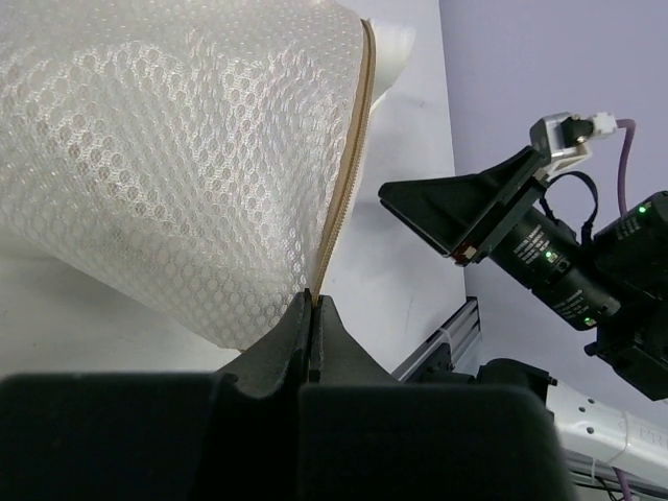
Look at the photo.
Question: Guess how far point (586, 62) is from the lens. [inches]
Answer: 24 inches.

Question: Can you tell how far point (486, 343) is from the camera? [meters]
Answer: 0.79 meters.

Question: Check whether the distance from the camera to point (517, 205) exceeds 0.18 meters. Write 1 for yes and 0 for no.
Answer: 1

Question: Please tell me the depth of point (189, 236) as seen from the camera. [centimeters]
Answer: 15 centimeters.

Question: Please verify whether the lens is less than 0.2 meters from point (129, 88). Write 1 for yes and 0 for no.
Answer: 1

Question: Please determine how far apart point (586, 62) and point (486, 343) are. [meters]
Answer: 0.51 meters.

